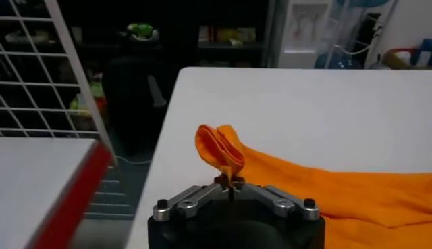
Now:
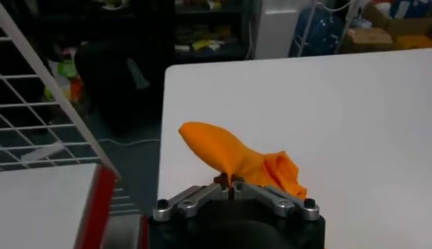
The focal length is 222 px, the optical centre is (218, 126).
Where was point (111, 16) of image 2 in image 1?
[142, 46]
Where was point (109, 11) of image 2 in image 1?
[140, 42]
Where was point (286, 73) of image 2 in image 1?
[300, 80]
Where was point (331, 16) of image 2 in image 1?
[349, 59]
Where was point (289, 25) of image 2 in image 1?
[308, 64]
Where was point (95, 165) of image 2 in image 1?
[92, 141]
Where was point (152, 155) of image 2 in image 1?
hidden
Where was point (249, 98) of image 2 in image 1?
[259, 97]
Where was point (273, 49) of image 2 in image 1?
hidden
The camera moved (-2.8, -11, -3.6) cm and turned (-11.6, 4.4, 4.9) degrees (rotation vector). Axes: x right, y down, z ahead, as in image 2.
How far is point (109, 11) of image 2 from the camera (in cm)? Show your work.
Match in image 1: (140, 42)
Lens distortion: small
Without the rotation = (140, 42) rotated by (11.6, -4.4, -4.9) degrees = (101, -9)
Shift in y = -9 − 11 = -20 px
Pixels from centre = -9 − 126 = -135 px
Depth = (focal length × move down − pixels from centre × move ahead) ÷ shift = (222 × (-11) − (-135) × (-3.6)) ÷ (-20) = (-2442 − 486) ÷ (-20) = -2928 ÷ (-20) = 146.4 cm
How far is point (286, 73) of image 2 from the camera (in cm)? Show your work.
Match in image 1: (300, 80)
Lens distortion: small
Without the rotation = (300, 80) rotated by (11.6, -4.4, -4.9) degrees = (280, 26)
Shift in y = 26 − 73 = -47 px
Pixels from centre = 26 − 126 = -100 px
Depth = (focal length × move down − pixels from centre × move ahead) ÷ shift = (222 × (-11) − (-100) × (-3.6)) ÷ (-47) = (-2442 − 360) ÷ (-47) = -2802 ÷ (-47) = 59.6 cm
